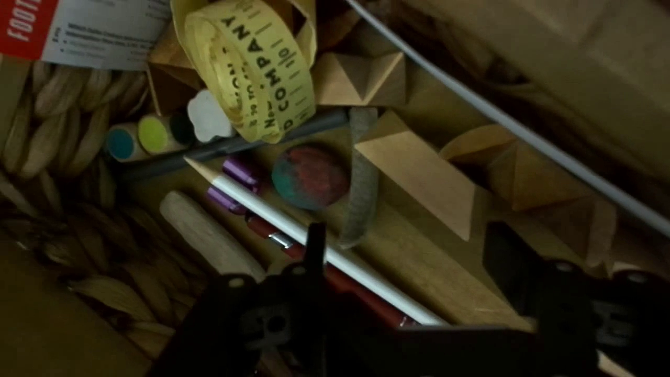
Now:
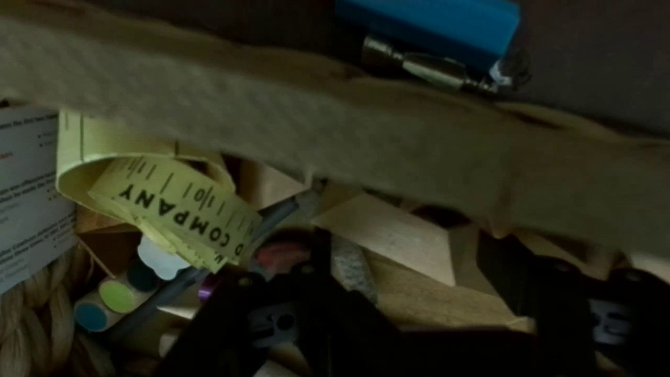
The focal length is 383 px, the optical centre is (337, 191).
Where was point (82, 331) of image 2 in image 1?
[103, 156]
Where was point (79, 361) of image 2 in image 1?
[90, 182]
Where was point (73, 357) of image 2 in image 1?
[86, 176]
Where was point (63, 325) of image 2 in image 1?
[94, 138]
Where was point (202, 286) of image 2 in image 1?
[230, 158]
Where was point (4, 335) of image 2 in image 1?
[49, 113]
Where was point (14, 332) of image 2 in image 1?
[58, 116]
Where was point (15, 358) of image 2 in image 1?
[48, 139]
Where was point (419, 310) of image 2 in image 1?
[404, 265]
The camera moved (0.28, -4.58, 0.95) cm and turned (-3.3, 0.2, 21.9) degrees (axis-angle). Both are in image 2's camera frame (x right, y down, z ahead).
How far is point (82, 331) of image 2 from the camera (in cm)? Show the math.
Match in image 1: (103, 156)
Lens distortion: small
Without the rotation = (103, 156) rotated by (3.3, -0.2, -21.9) degrees = (101, 225)
Disparity in y = 225 - 331 = -106 px
Pixels from centre = 225 - 191 = 34 px
Depth = (focal length · move down - pixels from centre · move ahead) / disparity = (383 · (-4.58) - 34 · 0.95) / (-106) = (-1754.14 - 32.3) / (-106) = -1786.44 / (-106) = 16.9 cm
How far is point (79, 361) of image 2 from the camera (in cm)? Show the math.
Match in image 1: (90, 182)
Lens distortion: small
Without the rotation = (90, 182) rotated by (3.3, -0.2, -21.9) degrees = (99, 253)
Disparity in y = 253 - 361 = -108 px
Pixels from centre = 253 - 191 = 62 px
Depth = (focal length · move down - pixels from centre · move ahead) / disparity = (383 · (-4.58) - 62 · 0.95) / (-108) = (-1754.14 - 58.9) / (-108) = -1813.04 / (-108) = 16.8 cm
